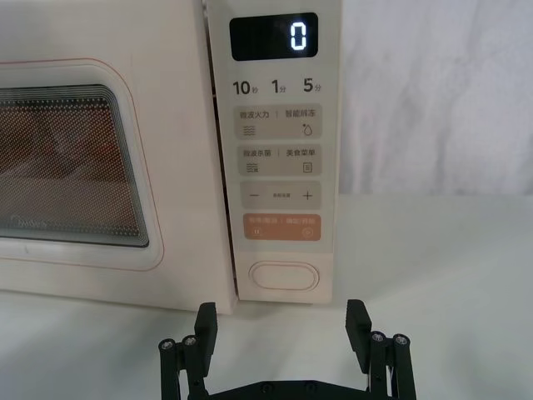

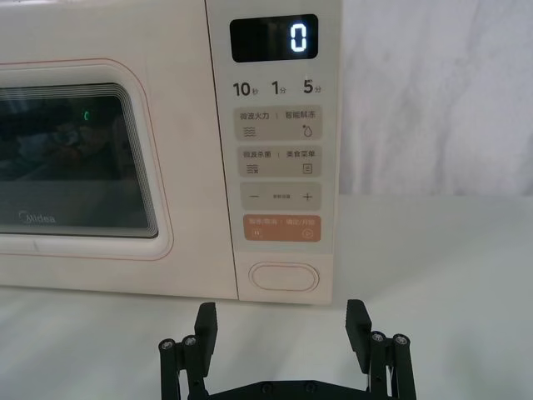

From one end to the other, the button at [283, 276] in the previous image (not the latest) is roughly 57 millimeters.
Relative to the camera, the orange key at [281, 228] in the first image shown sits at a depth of 247 millimeters.
